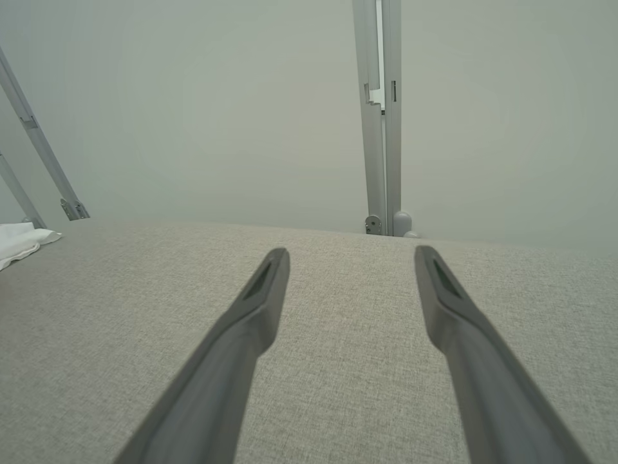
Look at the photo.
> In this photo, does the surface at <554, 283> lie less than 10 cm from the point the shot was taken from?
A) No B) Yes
A
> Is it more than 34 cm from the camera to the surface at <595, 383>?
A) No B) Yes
A
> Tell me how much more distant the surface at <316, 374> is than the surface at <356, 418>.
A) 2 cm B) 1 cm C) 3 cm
C
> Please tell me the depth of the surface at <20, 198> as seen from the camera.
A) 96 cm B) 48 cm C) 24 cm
A
